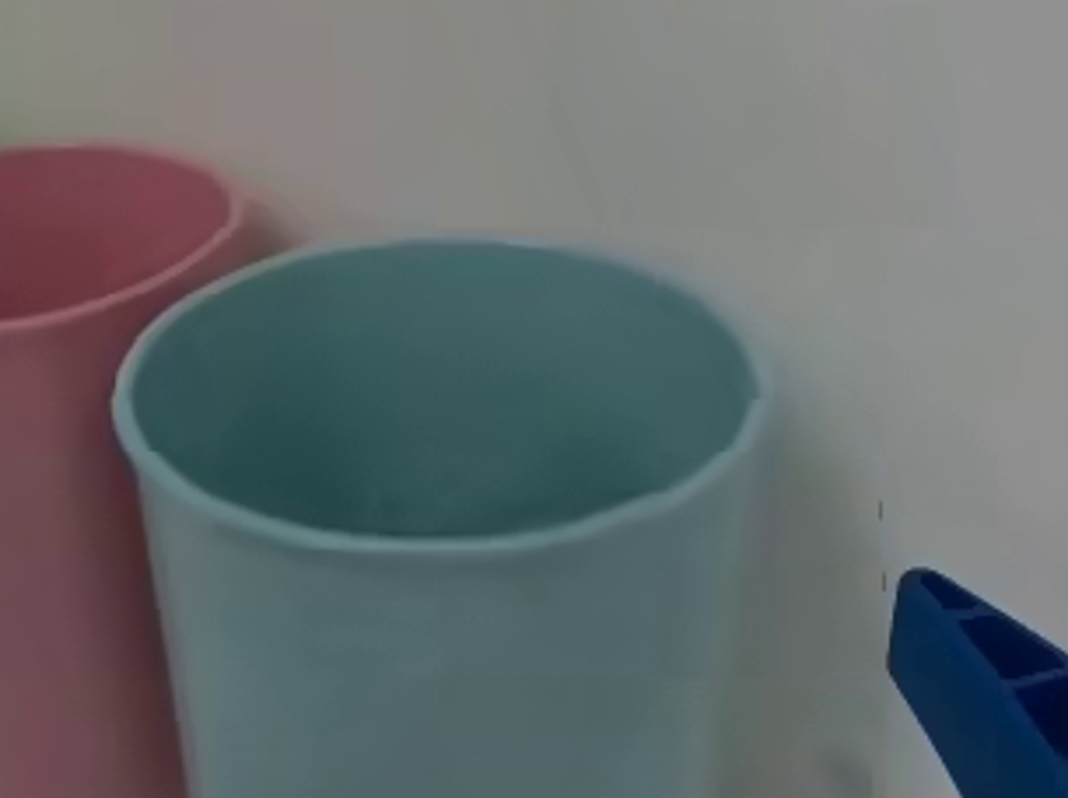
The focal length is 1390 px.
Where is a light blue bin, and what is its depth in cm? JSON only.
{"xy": [449, 687], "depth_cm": 29.7}
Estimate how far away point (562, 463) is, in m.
0.43
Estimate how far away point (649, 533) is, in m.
0.29
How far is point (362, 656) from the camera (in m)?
0.30
